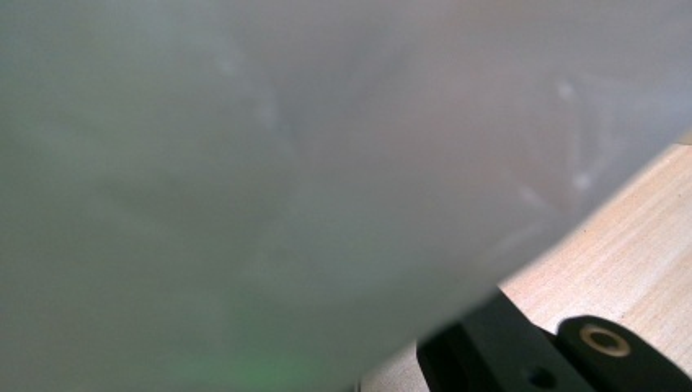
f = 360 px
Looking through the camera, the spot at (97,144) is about 97 millimetres away.
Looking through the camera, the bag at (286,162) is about 103 millimetres away.
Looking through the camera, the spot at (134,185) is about 93 millimetres away.
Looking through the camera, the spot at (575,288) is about 128 millimetres away.
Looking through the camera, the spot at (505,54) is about 143 millimetres away.
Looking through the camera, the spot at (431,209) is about 102 millimetres away.
